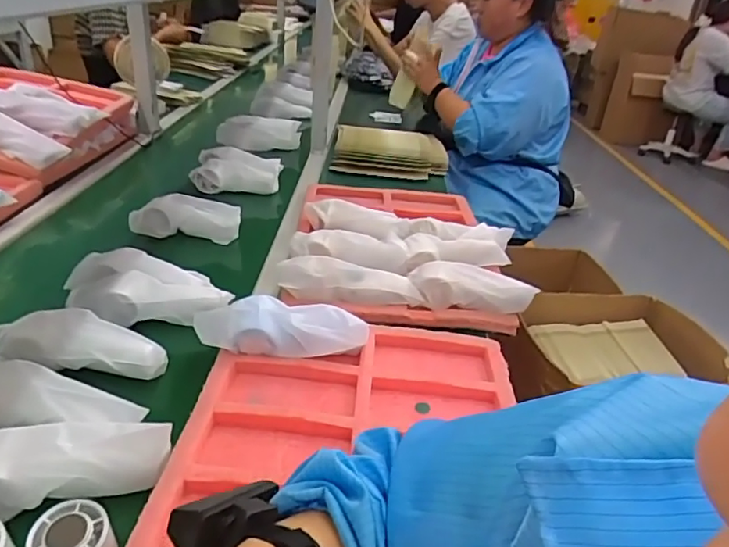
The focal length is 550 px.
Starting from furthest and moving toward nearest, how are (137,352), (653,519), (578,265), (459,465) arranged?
(578,265) → (137,352) → (459,465) → (653,519)

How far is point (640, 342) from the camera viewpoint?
1236 millimetres

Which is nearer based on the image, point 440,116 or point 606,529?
point 606,529

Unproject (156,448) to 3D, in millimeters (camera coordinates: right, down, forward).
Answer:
(-183, 155, 482)

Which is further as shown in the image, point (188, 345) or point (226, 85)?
point (226, 85)

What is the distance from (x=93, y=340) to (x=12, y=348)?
3.22 inches

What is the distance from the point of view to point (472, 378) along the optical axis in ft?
2.079

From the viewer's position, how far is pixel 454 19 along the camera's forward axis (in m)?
2.101

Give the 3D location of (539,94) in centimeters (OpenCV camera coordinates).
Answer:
(44.6, -45.7, 139.1)

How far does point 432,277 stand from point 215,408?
34.9cm

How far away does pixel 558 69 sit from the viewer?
54.13 inches

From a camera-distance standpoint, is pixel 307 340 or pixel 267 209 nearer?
pixel 307 340

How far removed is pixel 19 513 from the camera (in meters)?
0.457

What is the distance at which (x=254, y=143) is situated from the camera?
4.432ft

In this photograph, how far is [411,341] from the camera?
687mm

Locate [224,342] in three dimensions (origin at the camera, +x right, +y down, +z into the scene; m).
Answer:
(-0.157, 0.078, 0.614)

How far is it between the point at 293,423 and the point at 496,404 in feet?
0.743

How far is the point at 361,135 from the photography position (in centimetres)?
140.2

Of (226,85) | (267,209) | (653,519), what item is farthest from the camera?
(226,85)

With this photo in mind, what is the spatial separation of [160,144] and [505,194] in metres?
0.973

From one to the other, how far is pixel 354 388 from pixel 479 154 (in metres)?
1.041

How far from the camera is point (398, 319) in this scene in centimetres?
74.5

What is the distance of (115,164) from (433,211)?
0.725m
